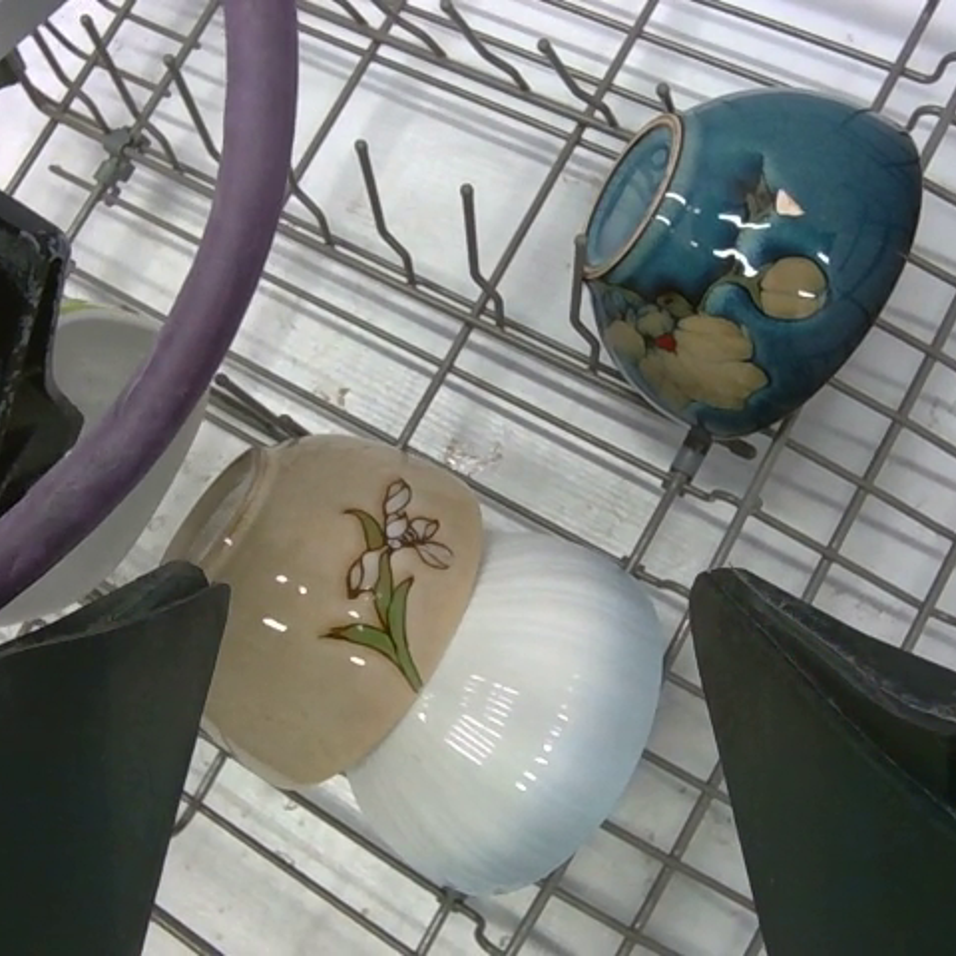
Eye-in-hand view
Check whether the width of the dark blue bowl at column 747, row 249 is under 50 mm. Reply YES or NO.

NO.

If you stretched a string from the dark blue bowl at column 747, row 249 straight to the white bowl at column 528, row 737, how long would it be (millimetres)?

153

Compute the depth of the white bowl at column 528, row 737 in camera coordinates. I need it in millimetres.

239

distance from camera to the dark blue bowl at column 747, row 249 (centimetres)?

25.1

